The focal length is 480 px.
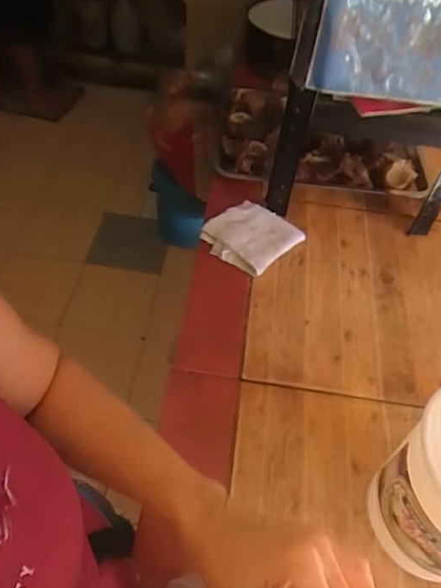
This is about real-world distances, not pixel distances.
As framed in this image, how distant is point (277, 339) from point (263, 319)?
0.143 feet

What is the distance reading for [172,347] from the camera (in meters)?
1.59

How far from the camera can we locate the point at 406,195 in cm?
91.4

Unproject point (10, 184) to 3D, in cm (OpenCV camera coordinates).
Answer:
(-94.7, -49.2, 214.0)

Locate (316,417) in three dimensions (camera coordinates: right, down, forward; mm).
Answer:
(129, 166, 640)

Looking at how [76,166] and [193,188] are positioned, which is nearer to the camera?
[193,188]

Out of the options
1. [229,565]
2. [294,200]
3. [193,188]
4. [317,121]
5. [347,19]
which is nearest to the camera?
[229,565]

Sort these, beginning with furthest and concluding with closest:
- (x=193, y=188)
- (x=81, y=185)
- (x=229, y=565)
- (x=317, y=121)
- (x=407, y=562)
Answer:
(x=81, y=185) > (x=193, y=188) > (x=317, y=121) > (x=407, y=562) > (x=229, y=565)

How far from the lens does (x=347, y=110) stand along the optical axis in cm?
71.9

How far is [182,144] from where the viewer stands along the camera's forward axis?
5.151ft

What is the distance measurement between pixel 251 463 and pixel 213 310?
0.788 ft

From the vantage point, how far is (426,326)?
0.76 metres

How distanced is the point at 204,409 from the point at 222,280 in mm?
221

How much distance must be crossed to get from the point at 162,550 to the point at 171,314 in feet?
3.69

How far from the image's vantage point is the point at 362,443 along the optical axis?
0.62m

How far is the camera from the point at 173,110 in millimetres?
1492

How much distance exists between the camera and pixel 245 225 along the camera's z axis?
0.83m

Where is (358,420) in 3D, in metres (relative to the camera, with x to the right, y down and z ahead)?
(0.186, 0.170, 0.642)

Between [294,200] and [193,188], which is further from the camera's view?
[193,188]

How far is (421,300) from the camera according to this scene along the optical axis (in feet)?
2.56

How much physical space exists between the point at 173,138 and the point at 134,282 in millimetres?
508

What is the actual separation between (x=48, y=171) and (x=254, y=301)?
5.356 feet

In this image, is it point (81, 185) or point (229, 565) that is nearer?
point (229, 565)
